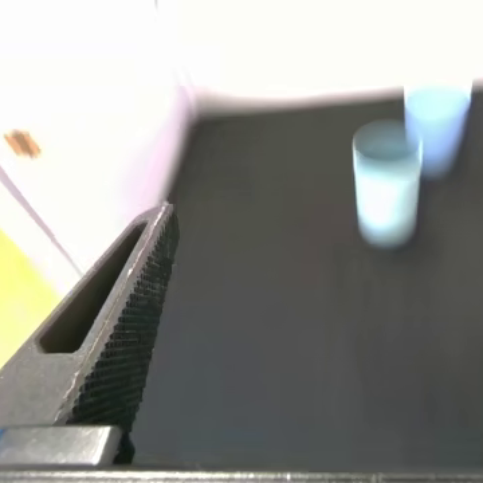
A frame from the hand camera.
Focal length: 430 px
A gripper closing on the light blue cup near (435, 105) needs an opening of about 0.065 m.
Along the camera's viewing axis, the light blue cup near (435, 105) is 0.524 m out.
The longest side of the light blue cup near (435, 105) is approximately 0.112 m.
